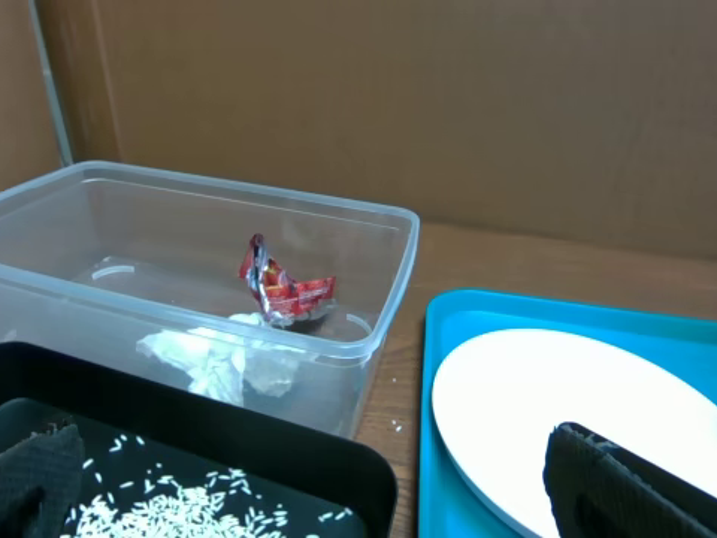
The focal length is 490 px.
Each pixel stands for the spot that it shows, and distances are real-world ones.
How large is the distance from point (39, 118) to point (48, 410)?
526 millimetres

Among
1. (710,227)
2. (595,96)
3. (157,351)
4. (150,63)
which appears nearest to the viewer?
(157,351)

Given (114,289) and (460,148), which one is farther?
(460,148)

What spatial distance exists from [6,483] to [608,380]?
0.382 metres

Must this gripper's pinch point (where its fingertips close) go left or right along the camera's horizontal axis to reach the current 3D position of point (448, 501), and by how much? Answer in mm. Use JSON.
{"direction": "right", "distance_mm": 60}

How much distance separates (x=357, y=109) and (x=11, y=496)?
56.0 centimetres

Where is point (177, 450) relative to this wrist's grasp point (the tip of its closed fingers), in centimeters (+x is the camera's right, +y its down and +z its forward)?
(-10.0, 7.6, 18.9)

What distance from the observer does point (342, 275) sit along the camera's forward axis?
41.8cm

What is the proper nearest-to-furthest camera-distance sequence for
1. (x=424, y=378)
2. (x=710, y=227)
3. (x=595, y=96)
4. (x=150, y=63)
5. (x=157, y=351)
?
1. (x=157, y=351)
2. (x=424, y=378)
3. (x=595, y=96)
4. (x=710, y=227)
5. (x=150, y=63)

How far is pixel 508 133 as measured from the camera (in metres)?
0.558

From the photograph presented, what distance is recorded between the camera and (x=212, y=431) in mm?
271

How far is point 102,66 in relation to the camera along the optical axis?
2.061 feet

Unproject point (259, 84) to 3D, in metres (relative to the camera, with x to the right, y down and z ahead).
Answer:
(-0.123, -0.228, 0.590)

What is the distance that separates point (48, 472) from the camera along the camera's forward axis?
79 millimetres

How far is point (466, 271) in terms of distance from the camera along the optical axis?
0.517 metres

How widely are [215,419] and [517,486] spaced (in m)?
0.178

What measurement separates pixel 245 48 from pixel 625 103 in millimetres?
423

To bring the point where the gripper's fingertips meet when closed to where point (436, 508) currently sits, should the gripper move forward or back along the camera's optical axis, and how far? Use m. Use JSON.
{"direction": "forward", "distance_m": 0.176}

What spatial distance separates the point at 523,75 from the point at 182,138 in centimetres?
43.3

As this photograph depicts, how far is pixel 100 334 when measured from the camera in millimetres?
277

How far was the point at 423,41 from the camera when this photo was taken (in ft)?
1.735

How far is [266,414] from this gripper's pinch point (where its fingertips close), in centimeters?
17.3

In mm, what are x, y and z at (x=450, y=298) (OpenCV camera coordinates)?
(80, 26, 440)

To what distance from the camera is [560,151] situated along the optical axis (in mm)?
556

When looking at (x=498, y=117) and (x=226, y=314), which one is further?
(x=498, y=117)

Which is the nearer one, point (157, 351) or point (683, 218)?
point (157, 351)

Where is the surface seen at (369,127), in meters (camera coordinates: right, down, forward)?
(0.012, -0.170, 0.587)
